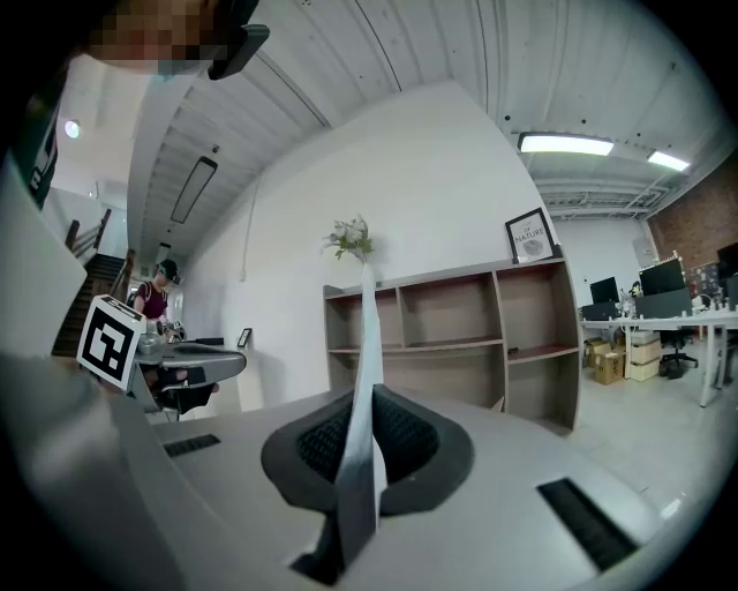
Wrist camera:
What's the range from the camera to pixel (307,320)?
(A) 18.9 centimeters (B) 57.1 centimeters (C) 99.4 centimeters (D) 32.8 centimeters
(C) 99.4 centimeters
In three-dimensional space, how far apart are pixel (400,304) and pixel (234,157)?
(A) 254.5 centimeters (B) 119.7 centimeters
(A) 254.5 centimeters
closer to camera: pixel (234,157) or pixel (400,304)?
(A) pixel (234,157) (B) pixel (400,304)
(B) pixel (400,304)
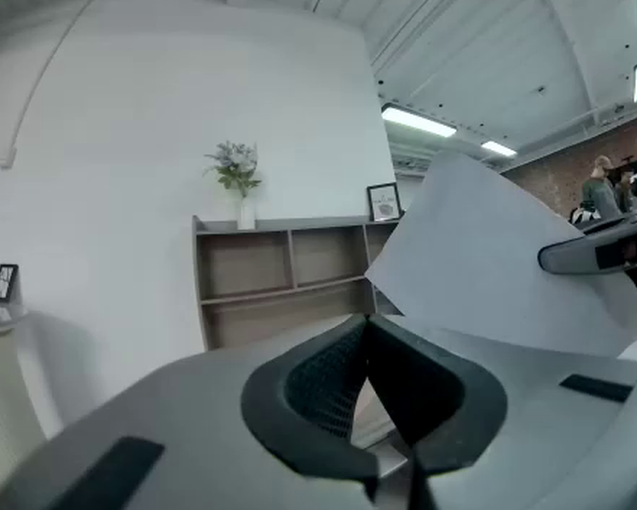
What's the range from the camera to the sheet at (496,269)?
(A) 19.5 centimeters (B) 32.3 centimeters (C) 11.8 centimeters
(A) 19.5 centimeters
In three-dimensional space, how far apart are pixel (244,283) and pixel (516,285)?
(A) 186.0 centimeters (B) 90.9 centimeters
(B) 90.9 centimeters
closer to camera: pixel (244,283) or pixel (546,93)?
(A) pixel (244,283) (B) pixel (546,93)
(A) pixel (244,283)
